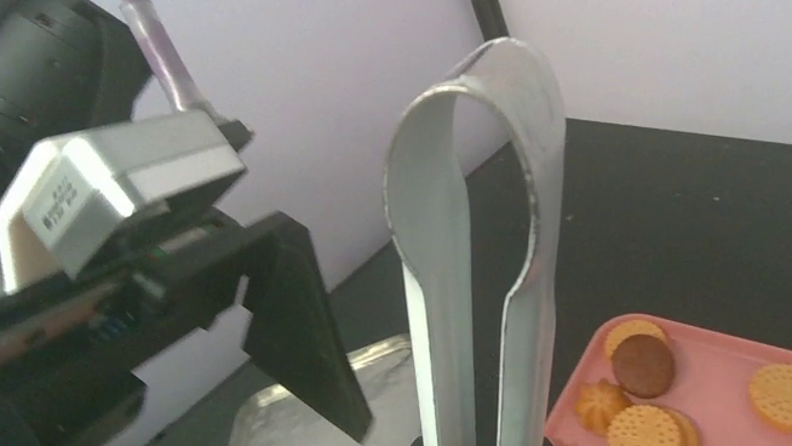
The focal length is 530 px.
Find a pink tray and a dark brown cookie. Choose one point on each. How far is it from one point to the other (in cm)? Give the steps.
Pink tray: at (718, 359), depth ≈ 38.6 cm
Dark brown cookie: at (643, 359), depth ≈ 37.9 cm
Gap in the image plane ≈ 5.8 cm
Depth gap = 38.6 - 37.9 = 0.7 cm
Distance = √(gap in the image plane² + depth gap²) = √(5.8² + 0.7²) = 5.8 cm
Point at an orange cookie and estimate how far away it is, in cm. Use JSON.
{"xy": [790, 399], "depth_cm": 33.6}
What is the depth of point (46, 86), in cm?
18.7
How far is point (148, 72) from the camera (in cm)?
21.4
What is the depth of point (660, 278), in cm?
47.4
